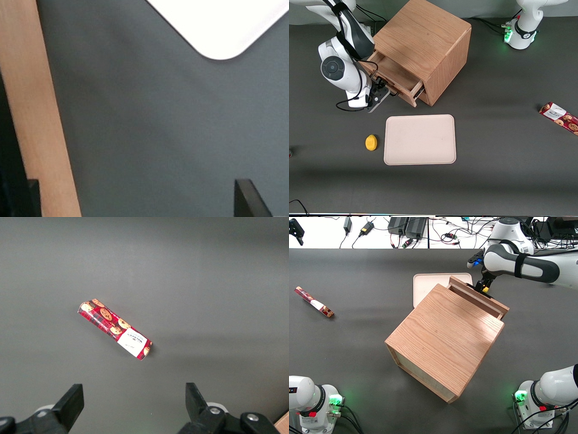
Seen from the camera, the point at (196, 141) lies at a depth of 395mm.
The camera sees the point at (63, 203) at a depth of 250mm.
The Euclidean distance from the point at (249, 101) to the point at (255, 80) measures 25mm.
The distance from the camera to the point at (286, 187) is 393mm.
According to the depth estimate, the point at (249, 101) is 366mm from the camera.
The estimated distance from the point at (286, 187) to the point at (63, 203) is 269mm.
